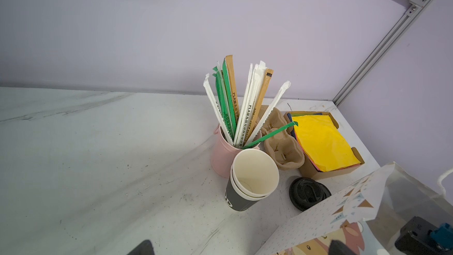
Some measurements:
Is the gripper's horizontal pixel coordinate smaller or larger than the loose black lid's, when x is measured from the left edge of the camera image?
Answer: Smaller.
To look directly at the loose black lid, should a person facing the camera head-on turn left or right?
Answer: Left.
